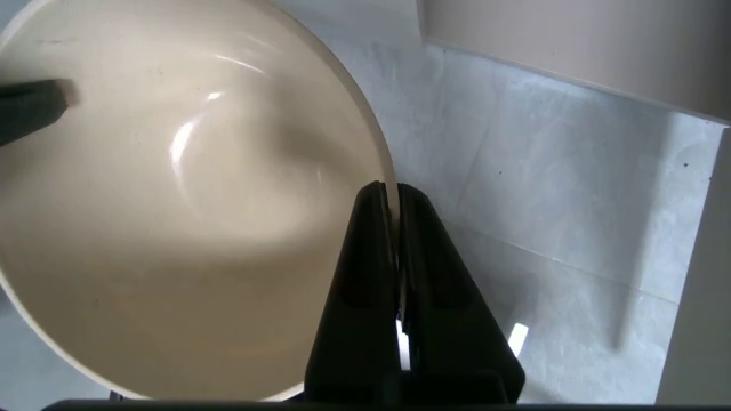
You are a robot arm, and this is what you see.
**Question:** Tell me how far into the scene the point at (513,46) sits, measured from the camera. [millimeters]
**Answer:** 462 mm

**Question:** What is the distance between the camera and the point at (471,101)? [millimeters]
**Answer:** 619 mm

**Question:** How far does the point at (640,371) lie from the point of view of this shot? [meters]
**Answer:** 0.599 m

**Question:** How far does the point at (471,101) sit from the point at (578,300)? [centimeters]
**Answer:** 37.2 cm

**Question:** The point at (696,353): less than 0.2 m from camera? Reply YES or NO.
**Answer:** NO

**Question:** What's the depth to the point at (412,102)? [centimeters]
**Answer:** 64.0 cm

